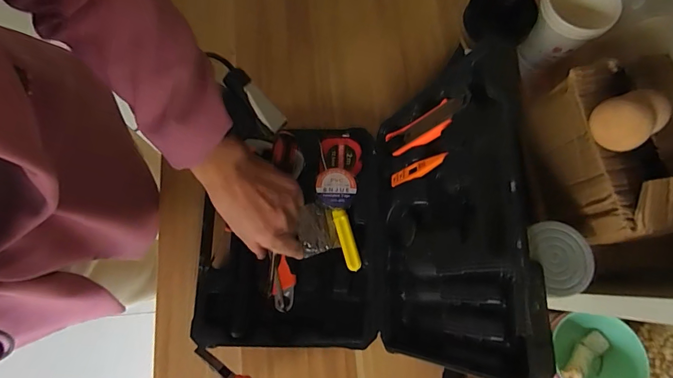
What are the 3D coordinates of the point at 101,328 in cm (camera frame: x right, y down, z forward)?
(-67.1, 40.0, 109.2)

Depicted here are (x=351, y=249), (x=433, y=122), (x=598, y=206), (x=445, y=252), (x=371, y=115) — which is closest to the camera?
(x=598, y=206)

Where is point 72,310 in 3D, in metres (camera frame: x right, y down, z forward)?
(-0.323, 0.149, 0.468)

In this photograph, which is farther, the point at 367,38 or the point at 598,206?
the point at 367,38

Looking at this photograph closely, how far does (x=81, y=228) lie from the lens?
42.7 cm

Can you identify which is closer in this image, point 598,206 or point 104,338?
point 598,206

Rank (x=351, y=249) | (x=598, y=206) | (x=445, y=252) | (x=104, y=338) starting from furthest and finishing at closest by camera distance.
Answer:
1. (x=104, y=338)
2. (x=351, y=249)
3. (x=445, y=252)
4. (x=598, y=206)

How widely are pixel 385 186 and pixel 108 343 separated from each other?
40.08 inches

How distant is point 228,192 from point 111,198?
6.88 inches

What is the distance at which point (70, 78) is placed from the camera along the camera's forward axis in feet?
1.44

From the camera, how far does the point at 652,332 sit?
15.33 inches

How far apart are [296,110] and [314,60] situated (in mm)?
87

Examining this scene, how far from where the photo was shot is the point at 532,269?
0.27m

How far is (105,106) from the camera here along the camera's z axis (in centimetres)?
50.3

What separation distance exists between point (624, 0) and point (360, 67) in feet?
1.03

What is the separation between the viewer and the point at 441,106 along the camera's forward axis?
392 mm

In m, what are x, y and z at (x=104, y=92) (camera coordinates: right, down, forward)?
(-0.310, -0.128, 0.510)

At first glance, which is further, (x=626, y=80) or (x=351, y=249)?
(x=351, y=249)

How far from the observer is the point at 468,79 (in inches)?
13.61

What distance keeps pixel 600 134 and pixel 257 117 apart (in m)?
0.29

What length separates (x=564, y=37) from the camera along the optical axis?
1.186ft

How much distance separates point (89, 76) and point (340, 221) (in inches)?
14.33

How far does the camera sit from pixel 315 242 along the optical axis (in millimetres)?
470
